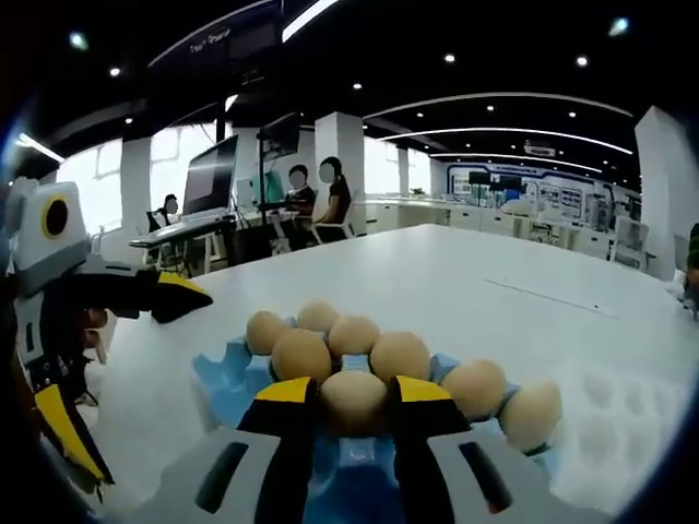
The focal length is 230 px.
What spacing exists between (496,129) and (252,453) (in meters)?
5.892

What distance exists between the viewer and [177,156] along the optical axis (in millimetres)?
2950

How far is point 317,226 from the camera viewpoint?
2.134 metres

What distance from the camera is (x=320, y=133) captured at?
4114 mm

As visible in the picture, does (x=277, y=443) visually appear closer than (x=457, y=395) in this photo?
Yes

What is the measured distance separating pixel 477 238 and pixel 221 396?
890mm

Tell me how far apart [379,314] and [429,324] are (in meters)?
0.065

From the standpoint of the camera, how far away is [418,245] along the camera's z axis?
0.664m

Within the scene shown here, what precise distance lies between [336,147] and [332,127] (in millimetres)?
476

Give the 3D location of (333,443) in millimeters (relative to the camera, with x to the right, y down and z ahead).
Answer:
(-10, 87, 92)

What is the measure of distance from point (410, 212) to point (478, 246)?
2.716m

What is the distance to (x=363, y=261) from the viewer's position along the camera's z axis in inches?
20.19

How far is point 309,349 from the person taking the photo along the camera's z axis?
0.141 meters

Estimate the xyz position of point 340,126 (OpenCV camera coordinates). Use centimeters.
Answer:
(-25.5, -282.0, 384.0)

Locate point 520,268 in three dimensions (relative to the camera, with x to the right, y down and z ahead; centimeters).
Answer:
(39.5, -0.7, 44.2)

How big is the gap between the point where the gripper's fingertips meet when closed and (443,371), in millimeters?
52

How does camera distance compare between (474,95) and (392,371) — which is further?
(474,95)

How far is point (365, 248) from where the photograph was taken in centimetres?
63.6

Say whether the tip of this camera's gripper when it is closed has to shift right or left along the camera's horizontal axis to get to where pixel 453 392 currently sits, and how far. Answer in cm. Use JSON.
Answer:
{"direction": "right", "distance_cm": 4.7}

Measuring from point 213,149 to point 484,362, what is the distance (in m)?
0.855

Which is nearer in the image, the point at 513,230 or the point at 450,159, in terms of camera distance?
the point at 513,230

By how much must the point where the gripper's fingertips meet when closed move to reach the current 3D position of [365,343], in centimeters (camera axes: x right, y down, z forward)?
(-0.3, -0.4, 3.0)

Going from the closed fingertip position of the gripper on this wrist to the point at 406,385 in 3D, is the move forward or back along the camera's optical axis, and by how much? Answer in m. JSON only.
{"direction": "back", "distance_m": 0.026}

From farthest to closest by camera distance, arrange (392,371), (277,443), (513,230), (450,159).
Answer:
(450,159) > (513,230) > (392,371) > (277,443)

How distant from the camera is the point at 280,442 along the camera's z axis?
2.04 inches

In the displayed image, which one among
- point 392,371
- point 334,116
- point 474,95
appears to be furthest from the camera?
point 334,116

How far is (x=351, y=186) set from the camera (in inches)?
174.93
